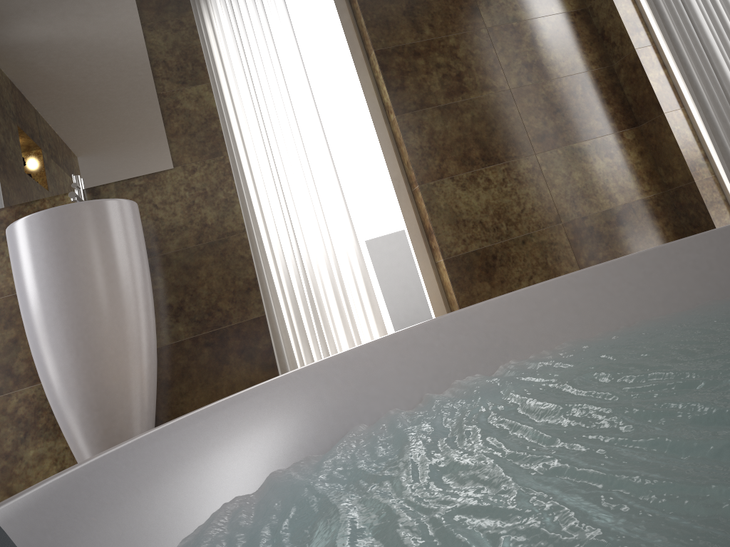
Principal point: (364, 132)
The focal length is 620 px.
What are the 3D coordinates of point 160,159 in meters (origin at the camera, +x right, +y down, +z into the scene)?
(-0.89, 0.12, 2.69)

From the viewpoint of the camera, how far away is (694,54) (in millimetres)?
2728

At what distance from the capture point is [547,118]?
3141mm

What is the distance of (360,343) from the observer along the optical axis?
8.42 ft

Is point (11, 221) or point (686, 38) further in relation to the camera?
point (686, 38)

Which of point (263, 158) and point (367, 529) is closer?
point (367, 529)

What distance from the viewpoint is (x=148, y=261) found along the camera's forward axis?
2.55 m

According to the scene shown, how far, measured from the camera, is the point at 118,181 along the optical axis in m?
2.63

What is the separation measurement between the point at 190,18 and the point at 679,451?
2.75 m

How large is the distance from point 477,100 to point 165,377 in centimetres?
188

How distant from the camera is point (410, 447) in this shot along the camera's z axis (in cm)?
83

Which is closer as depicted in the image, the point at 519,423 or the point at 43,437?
the point at 519,423

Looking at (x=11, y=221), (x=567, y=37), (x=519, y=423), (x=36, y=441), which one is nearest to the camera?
(x=519, y=423)

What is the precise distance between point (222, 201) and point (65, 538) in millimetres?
2079

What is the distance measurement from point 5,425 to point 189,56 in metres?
1.64

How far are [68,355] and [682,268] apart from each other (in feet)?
6.09

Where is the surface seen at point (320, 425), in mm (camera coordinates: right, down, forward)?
(-77, 506, 1060)

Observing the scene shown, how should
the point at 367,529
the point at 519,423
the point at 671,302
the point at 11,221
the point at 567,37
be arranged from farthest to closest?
1. the point at 567,37
2. the point at 11,221
3. the point at 671,302
4. the point at 519,423
5. the point at 367,529

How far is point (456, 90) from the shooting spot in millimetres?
3090

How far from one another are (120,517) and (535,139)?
105 inches

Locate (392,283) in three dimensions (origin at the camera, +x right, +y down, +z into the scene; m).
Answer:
(0.24, 1.31, 5.30)

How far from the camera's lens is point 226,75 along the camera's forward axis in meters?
2.85

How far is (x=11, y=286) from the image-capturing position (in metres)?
2.42
